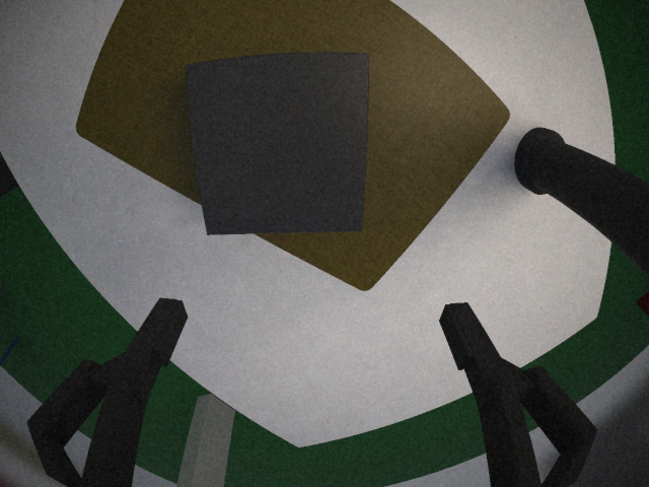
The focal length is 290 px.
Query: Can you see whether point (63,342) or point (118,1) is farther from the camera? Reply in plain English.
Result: Of point (63,342) and point (118,1), the one with the larger depth is point (63,342).
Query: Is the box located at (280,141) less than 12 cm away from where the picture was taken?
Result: nope
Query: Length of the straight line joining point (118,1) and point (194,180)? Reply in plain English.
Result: The distance from point (118,1) to point (194,180) is 25.0 cm.
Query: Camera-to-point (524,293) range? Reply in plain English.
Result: From the lens, point (524,293) is about 43.3 cm away.
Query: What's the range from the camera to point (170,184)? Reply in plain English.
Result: Point (170,184) appears at a camera distance of 31.2 cm.
